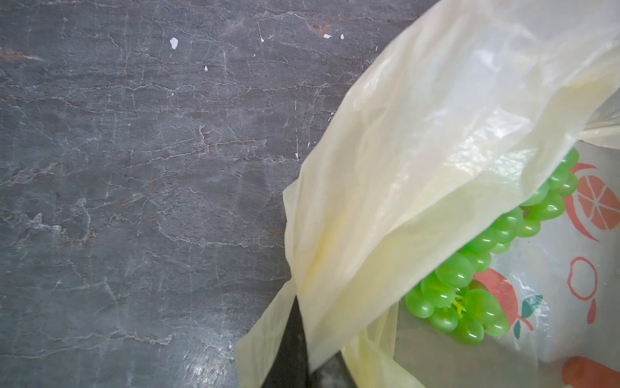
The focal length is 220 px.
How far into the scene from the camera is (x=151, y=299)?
0.447 feet

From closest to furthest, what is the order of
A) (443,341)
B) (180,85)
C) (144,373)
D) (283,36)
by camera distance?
(144,373), (443,341), (180,85), (283,36)

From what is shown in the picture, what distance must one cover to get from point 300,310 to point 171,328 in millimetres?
109

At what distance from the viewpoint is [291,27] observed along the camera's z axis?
0.195 m

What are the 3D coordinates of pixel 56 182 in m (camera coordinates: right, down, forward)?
(-0.169, -0.002, 0.144)

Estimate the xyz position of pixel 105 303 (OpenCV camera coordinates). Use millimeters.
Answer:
(-125, 67, 133)

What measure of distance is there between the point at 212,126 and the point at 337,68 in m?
0.115

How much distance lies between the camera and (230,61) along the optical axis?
0.590ft

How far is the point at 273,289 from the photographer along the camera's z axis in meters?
0.146

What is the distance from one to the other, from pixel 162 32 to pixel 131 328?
205mm

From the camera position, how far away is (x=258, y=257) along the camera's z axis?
149 mm

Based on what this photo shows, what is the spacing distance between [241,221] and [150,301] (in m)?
0.070

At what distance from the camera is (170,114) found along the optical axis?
6.45 inches

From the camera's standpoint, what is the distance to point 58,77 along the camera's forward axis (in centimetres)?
16.0

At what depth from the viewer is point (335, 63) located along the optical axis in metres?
0.192

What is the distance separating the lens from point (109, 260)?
138 millimetres

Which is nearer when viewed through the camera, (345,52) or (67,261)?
(67,261)

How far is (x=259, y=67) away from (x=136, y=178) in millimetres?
122

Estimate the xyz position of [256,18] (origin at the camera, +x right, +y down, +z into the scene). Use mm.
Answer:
(-47, -139, 193)

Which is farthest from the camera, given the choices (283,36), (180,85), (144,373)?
(283,36)

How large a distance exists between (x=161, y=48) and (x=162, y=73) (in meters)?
0.022

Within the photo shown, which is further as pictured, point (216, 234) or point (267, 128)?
point (267, 128)

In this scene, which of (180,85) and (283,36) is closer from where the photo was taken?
(180,85)
